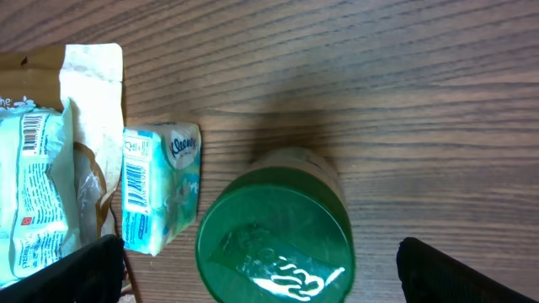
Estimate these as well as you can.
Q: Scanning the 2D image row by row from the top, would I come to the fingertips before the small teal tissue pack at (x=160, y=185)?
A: No.
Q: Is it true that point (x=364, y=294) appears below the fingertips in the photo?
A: Yes.
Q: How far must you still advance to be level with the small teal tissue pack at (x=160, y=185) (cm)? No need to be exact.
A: 6
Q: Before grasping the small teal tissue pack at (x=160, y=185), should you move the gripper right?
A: No.
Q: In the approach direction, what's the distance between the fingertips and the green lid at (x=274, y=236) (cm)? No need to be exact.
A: 1
